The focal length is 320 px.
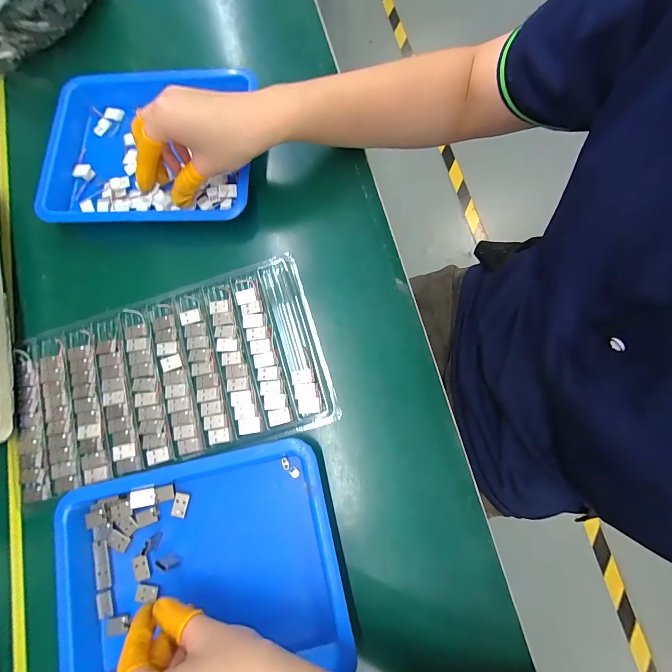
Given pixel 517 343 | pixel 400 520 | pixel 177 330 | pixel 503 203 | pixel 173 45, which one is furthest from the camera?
pixel 503 203

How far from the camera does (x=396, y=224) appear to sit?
1.071 m

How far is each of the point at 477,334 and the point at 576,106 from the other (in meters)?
0.221

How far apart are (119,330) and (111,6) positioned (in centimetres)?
44.3

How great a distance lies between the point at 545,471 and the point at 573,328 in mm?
189

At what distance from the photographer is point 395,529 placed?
27.6cm

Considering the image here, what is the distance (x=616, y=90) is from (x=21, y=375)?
1.706ft

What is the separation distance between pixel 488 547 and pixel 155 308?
1.175ft

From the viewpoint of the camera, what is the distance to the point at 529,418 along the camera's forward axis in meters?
0.349

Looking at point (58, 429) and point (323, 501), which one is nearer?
point (323, 501)

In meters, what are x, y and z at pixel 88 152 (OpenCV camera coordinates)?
(-0.275, -0.205, 0.360)

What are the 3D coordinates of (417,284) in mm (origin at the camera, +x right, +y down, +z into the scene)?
(128, -81, 506)

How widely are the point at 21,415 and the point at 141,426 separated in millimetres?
115

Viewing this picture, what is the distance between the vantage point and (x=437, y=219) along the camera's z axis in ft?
3.574

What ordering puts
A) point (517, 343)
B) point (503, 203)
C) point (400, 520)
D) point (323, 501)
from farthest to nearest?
1. point (503, 203)
2. point (517, 343)
3. point (400, 520)
4. point (323, 501)

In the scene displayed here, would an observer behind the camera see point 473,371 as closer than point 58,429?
No

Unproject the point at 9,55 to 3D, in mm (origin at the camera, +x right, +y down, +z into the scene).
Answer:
(-385, -331, 380)

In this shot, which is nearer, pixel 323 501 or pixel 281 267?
pixel 323 501

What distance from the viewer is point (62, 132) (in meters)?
0.352

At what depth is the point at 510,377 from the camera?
0.356 meters

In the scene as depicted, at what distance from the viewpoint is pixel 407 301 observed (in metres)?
0.299

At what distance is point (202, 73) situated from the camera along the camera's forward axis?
1.110ft

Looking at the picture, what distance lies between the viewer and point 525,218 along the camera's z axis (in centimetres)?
109.8
